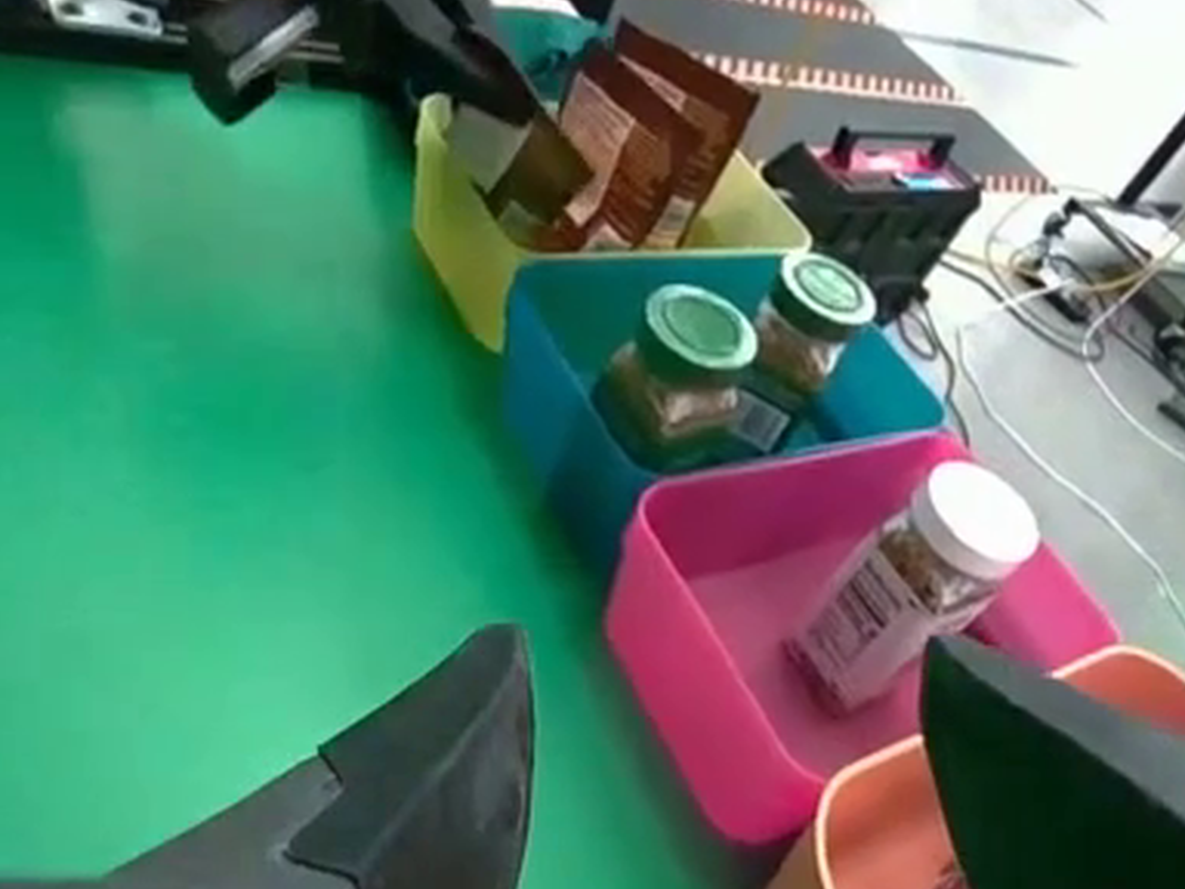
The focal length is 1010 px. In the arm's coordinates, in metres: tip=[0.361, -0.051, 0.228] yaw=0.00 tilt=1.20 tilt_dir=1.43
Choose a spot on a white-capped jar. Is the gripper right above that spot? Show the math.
White-capped jar: pixel (911, 584)
Spot straight below the gripper: below the image
Offset right in the image ≈ 0.143 m
Offset up in the image ≈ 0.181 m
Image right, in the arm's axes = (cos(yaw), sin(yaw)) = (cos(0.00), sin(0.00)) = (1.000, 0.000)
Image up, in the arm's axes = (-sin(yaw), cos(yaw)) = (0.000, 1.000)
Move = offset right × image right + offset up × image up = 0.143 × (1.000, 0.000) + 0.181 × (0.000, 1.000) = (0.143, 0.181) m
Goal = tip + move = (0.361, -0.051) + (0.143, 0.181) = (0.504, 0.130) m
Length of the move = √(0.143² + 0.181²) = 0.231 m
Lined up (within 0.02 m)? 0.231 ≥ 0.02, so no
